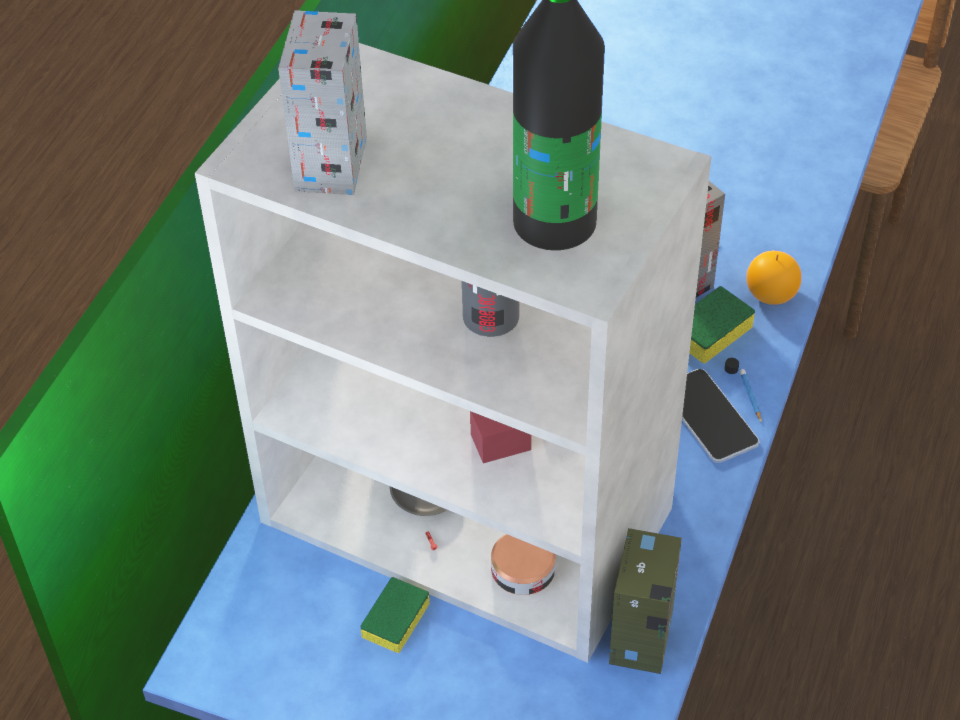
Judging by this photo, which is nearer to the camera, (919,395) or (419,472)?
(419,472)

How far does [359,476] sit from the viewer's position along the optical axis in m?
2.421

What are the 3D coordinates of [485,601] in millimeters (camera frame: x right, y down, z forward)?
(7, 315, 2284)

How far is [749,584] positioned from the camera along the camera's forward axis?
11.136 feet

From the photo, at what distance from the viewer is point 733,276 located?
8.797ft

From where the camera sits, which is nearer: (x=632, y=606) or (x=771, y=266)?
(x=632, y=606)

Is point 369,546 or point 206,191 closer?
point 206,191

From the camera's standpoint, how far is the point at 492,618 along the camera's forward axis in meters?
2.278

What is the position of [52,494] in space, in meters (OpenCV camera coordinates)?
(-0.509, 0.160, 2.087)

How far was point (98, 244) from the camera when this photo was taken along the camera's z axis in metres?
4.031

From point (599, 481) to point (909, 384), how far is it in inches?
75.93

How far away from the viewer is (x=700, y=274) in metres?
2.617

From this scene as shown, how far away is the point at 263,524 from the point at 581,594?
1.626 feet

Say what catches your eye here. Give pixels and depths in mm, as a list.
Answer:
- sponge [718, 323]: 2568 mm
- pen [750, 393]: 2519 mm

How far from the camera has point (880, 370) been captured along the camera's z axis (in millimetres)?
3745

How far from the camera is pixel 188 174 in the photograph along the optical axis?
224.1 centimetres

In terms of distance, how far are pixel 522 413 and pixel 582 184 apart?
307 millimetres

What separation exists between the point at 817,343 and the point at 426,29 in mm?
1296
